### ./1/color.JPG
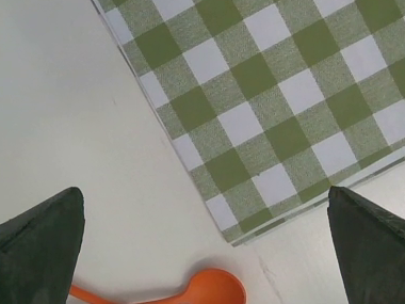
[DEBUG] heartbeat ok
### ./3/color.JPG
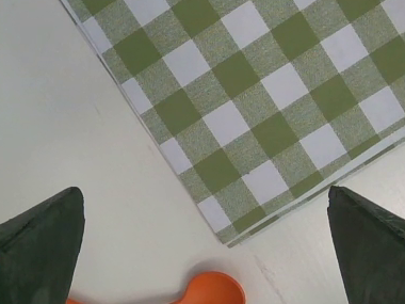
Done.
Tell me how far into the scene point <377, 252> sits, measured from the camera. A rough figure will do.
107 mm
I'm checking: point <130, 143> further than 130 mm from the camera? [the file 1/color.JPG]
Yes
